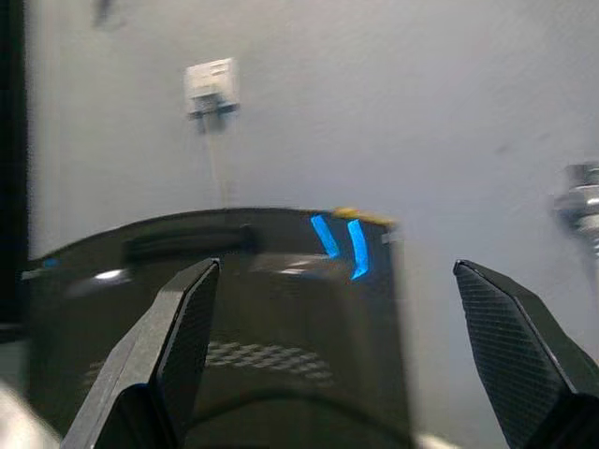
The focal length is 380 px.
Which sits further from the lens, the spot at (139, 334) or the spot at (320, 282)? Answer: The spot at (320, 282)
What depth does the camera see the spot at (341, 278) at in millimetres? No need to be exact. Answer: ~368 millimetres
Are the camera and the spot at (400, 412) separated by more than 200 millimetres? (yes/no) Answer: Yes
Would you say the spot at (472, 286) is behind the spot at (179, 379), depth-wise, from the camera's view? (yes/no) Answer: Yes
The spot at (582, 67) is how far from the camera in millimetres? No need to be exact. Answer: ~505 millimetres
